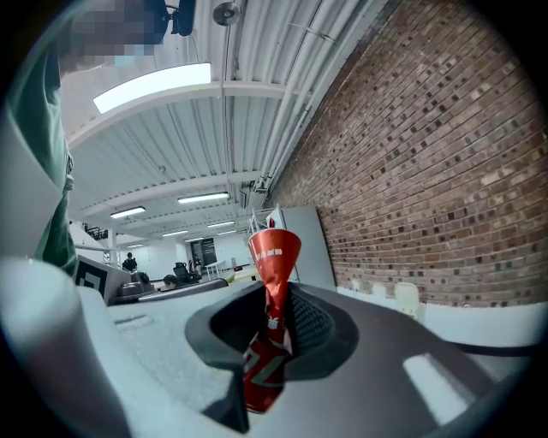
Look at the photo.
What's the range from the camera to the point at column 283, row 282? The point at column 283, row 282 has a depth from the camera of 3.7 in.
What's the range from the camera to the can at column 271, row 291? The can at column 271, row 291 has a depth from the camera of 3.6 in.
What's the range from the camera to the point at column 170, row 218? The point at column 170, row 218 has a depth from the camera of 149.5 in.
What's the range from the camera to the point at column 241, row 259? The point at column 241, row 259 has a depth from the camera of 178.1 in.
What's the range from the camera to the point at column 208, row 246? The point at column 208, row 246 has a depth from the camera of 173.0 in.
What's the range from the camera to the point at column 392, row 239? The point at column 392, row 239 has a depth from the camera of 32.1 in.
